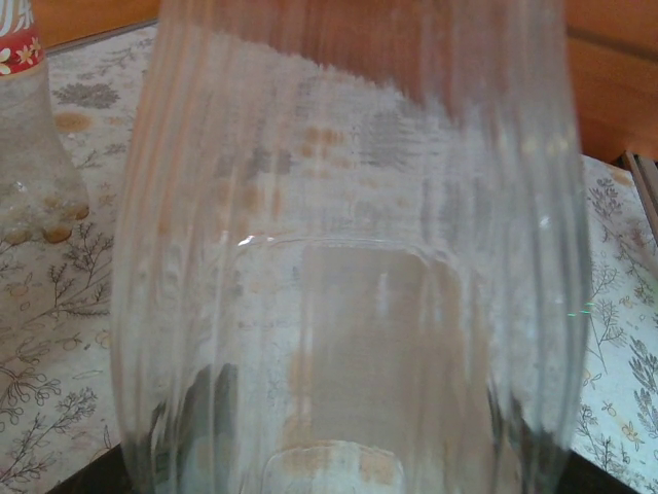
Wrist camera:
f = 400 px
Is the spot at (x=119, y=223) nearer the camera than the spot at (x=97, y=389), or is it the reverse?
spot at (x=97, y=389)
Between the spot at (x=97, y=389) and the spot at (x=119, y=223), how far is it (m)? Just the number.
0.128
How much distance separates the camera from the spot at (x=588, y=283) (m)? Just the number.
0.352
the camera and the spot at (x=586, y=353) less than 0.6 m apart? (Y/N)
Y.
